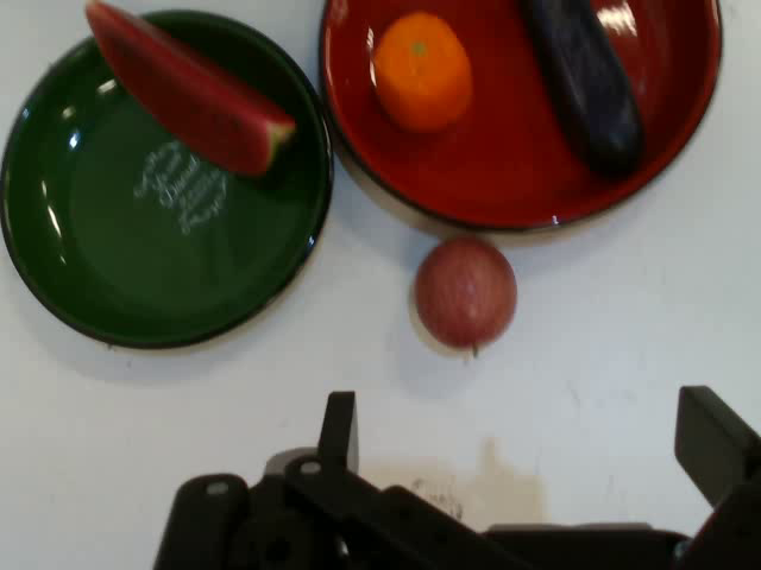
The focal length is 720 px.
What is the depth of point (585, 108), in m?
0.435
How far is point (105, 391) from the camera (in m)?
0.476
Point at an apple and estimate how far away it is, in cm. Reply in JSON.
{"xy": [465, 290], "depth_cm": 40.7}
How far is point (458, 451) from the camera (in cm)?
43.9
